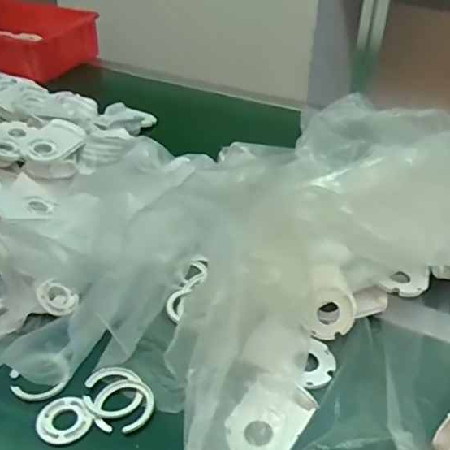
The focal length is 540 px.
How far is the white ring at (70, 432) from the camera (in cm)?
45.5
